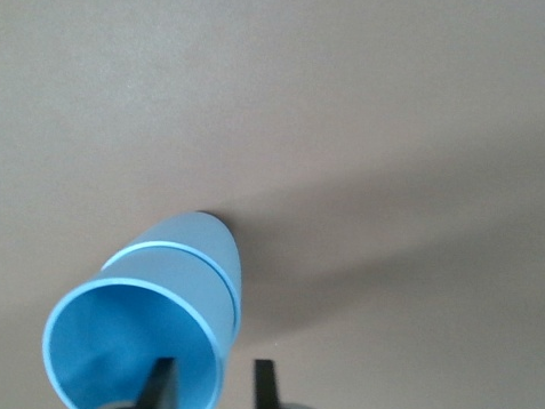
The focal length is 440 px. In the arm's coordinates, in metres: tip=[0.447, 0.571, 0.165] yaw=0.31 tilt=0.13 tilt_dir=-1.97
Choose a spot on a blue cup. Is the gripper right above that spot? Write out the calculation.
Blue cup: at (163, 315)
Going straight down, the gripper lands at: (222, 365)
Gap right in the image ~ -0.042 m
Gap up in the image ~ -0.010 m (measured parallel to the ground, though from here the point appears above the landing spot)
Image right, in the arm's axes = (cos(yaw), sin(yaw)) = (cos(0.31), sin(0.31)) = (0.952, 0.305)
Image up, in the arm's axes = (-sin(yaw), cos(yaw)) = (-0.305, 0.952)
Move = gap right * image right + gap up * image up = -0.042 * (0.952, 0.305) + (-0.010) * (-0.305, 0.952) = (-0.037, -0.022) m
Target = tip + move = (0.447, 0.571) + (-0.037, -0.022) = (0.410, 0.549) m
Length of the move = sqrt((-0.037)**2 + (-0.022)**2) = 0.043 m
Lined up (within 0.02 m)? 0.043 >= 0.02, so no
